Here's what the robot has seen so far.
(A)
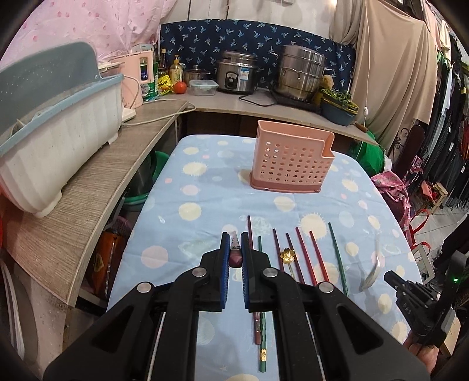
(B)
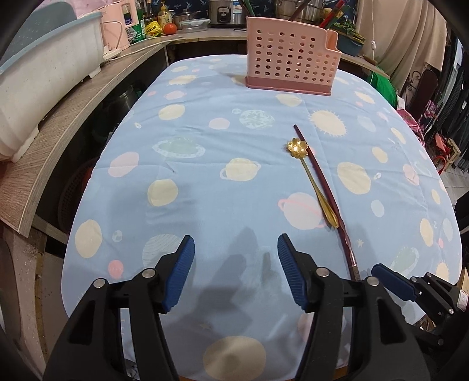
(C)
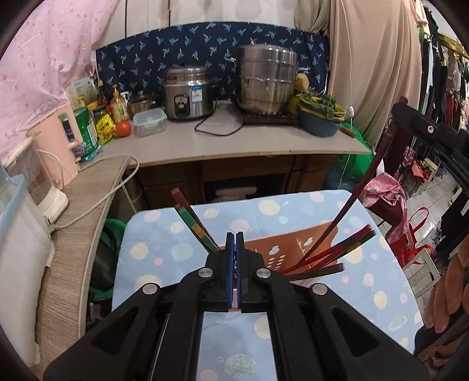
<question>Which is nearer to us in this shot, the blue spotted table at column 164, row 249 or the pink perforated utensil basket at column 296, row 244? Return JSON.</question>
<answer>{"estimate": "pink perforated utensil basket"}</answer>
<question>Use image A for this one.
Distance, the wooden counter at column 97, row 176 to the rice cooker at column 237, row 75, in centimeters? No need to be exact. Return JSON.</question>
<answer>{"estimate_cm": 89}</answer>
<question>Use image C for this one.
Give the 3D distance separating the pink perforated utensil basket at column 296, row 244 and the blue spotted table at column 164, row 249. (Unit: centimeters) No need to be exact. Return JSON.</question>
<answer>{"estimate_cm": 27}</answer>
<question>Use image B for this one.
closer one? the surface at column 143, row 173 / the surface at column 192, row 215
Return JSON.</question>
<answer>{"estimate": "surface at column 192, row 215"}</answer>
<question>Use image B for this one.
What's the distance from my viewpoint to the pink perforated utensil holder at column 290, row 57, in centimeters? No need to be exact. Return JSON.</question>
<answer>{"estimate_cm": 25}</answer>
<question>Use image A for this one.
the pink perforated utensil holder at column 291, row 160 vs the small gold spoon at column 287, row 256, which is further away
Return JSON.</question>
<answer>{"estimate": "pink perforated utensil holder"}</answer>
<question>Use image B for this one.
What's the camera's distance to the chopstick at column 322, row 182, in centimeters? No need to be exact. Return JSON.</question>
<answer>{"estimate_cm": 19}</answer>
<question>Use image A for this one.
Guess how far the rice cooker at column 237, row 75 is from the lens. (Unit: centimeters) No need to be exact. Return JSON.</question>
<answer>{"estimate_cm": 86}</answer>
